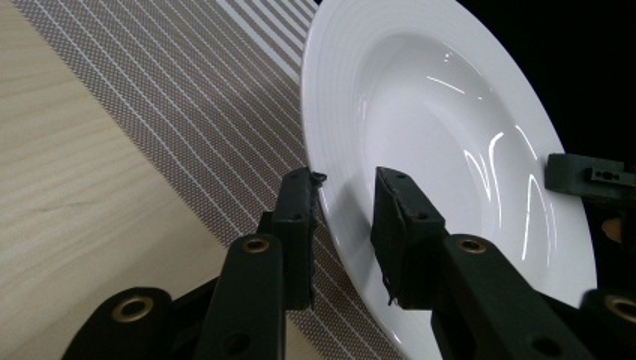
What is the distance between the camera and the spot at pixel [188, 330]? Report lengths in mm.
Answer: 63 millimeters or so.
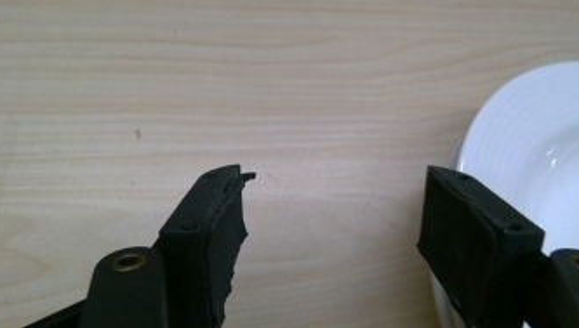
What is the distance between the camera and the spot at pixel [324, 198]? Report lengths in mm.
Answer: 190 millimeters or so.
